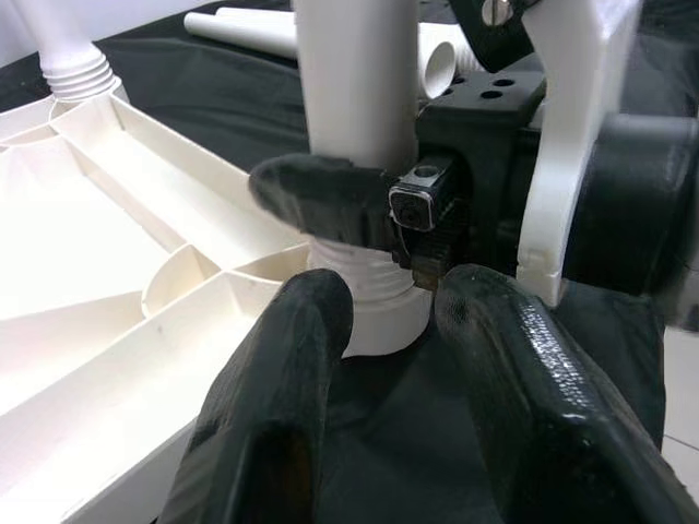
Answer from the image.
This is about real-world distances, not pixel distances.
Between the spot at <103, 63> and the spot at <653, 181>, how far is it?
Answer:
about 40 centimeters
Tell me: the spot at <354, 187> or the spot at <103, 63>, which is nearer the camera?
Answer:
the spot at <354, 187>
Estimate the camera's range to the spot at <389, 492>.
Answer:
about 16 centimeters
Answer this for the image: the spot at <653, 181> closer to the camera than the spot at <384, 362>? Write 1 for yes and 0 for no.
Answer:
1
Between the spot at <196, 330> and the spot at <384, 362>, what's the distance?
Answer:
about 8 centimeters
From this vantage point, how far off is the spot at <579, 73>?
Answer:
about 8 centimeters
Give me the direct distance from the spot at <579, 73> to the spot at <354, 187>.
Answer:
about 6 centimeters
I need to know: is the spot at <196, 330> over 9 centimeters from the camera? Write 1 for yes and 0 for no.
Answer:
1
